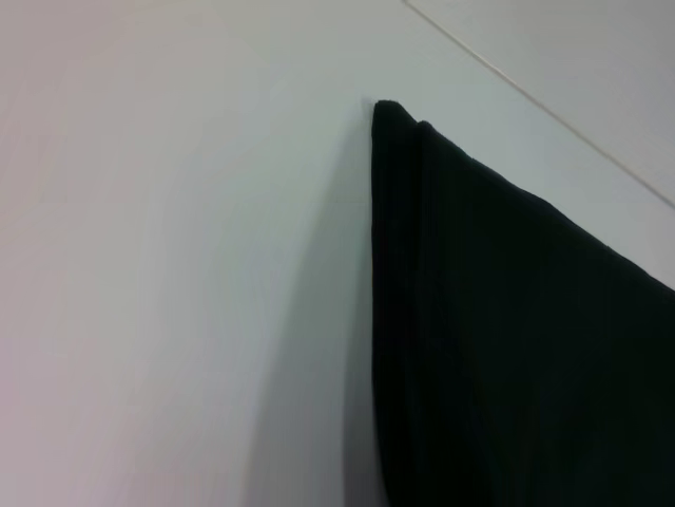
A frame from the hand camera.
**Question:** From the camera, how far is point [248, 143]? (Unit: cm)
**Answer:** 24.9 cm.

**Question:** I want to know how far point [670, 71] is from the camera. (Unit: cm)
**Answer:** 72.8 cm.

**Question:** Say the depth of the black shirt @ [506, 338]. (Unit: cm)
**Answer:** 29.5 cm.

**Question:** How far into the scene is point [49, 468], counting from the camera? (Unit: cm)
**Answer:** 15.6 cm.

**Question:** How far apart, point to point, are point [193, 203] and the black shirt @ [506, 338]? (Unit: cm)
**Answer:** 15.8 cm.

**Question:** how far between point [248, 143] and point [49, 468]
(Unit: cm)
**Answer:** 13.8 cm.

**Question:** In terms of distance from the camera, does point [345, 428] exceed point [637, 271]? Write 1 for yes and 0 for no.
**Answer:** 0

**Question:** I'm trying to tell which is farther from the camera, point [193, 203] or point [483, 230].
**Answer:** Point [483, 230].

